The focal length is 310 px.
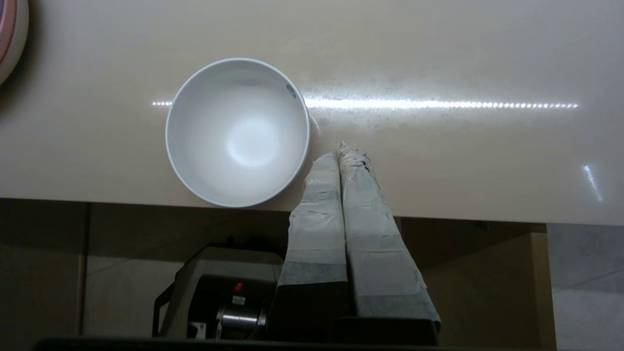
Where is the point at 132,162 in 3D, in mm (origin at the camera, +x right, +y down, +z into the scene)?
(-181, -16, 312)

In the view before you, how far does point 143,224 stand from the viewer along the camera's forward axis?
126.5cm

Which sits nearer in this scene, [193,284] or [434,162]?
[434,162]

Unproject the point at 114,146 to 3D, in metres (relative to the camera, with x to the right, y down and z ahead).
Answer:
(-0.200, -0.031, 0.314)

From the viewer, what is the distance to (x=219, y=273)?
3.244ft

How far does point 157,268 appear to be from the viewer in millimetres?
1263

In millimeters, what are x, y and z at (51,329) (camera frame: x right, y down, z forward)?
(-950, 550, 1131)

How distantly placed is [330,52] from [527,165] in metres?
0.21

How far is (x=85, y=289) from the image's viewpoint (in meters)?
1.29

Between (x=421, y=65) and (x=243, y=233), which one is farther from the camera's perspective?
(x=243, y=233)

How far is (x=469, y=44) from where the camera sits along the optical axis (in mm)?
285

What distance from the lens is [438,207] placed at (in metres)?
0.28

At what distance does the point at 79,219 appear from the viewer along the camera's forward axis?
125.4 cm

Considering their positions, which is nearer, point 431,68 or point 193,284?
point 431,68

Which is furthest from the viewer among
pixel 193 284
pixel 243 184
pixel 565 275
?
pixel 565 275

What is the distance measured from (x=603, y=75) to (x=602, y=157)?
0.07m

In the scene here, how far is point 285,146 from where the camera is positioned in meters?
0.29

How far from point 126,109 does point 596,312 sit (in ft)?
5.34

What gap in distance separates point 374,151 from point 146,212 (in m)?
1.22

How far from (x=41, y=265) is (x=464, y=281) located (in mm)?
1365

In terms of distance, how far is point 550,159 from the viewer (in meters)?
0.28

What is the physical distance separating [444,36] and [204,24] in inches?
9.08

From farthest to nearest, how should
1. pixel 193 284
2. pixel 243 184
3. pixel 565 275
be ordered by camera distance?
1. pixel 565 275
2. pixel 193 284
3. pixel 243 184
